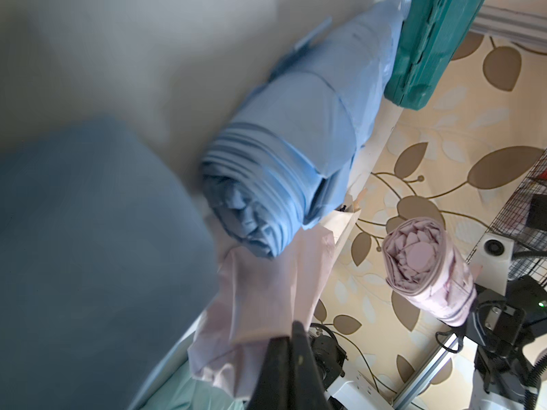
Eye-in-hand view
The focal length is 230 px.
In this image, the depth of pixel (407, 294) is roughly 18.9 cm.
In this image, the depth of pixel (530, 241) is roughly 45.2 cm.
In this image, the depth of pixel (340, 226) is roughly 26.9 cm.
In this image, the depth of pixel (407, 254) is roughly 19.4 cm.
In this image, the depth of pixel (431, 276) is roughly 17.9 cm.
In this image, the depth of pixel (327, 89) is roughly 8.6 cm.
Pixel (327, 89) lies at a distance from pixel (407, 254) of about 16.8 cm.
